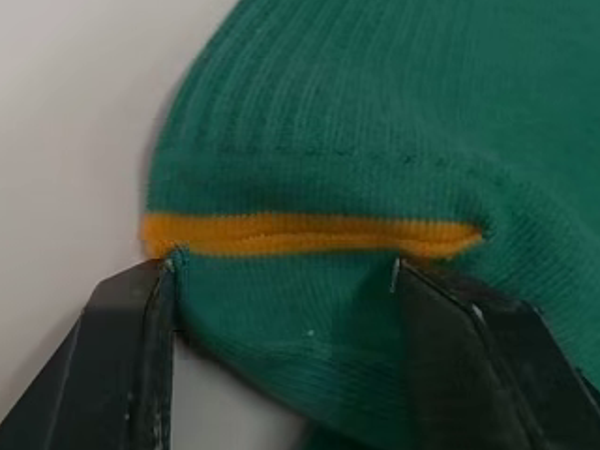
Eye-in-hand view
Input: whats closer to the camera point column 516, row 44 or point column 370, row 349
Output: Point column 370, row 349
Input: From this vantage point, how far off is point column 162, row 32? Round it.
Output: ~11 cm
Input: How much distance separates the camera from point column 375, row 19? Round it.
Output: ~12 cm
